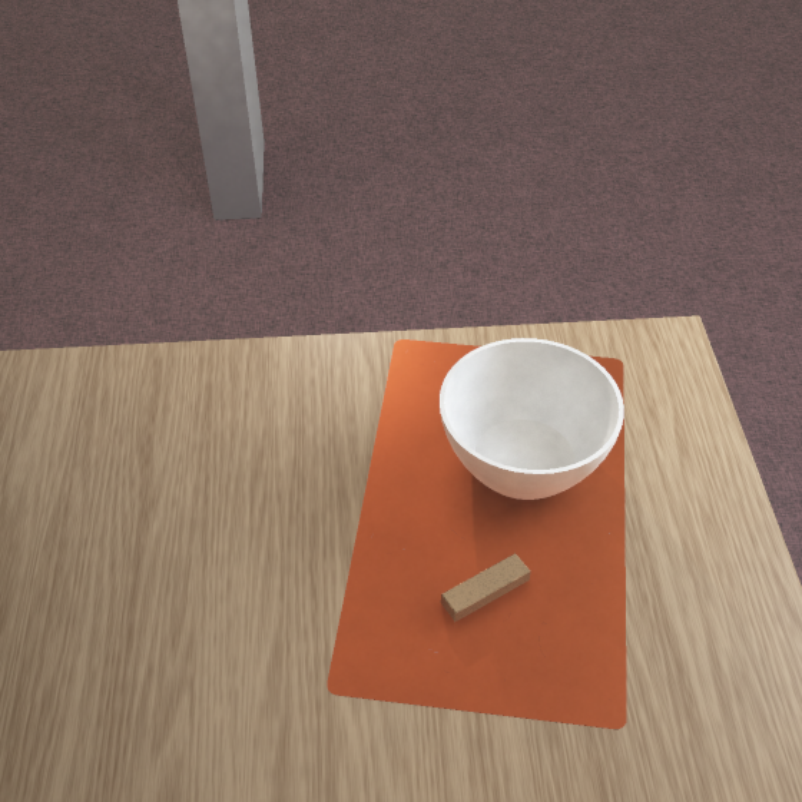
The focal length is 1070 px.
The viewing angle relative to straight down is 43°.
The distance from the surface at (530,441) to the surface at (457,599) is 6.6 inches.
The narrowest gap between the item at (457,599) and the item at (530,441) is 1.8 inches.
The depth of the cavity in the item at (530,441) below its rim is 2.5 inches.
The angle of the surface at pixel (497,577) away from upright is 89°.
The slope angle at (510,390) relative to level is 63°.
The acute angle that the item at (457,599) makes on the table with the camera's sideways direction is 32°.
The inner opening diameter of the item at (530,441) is 5.2 inches.
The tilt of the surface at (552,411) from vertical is 32°.
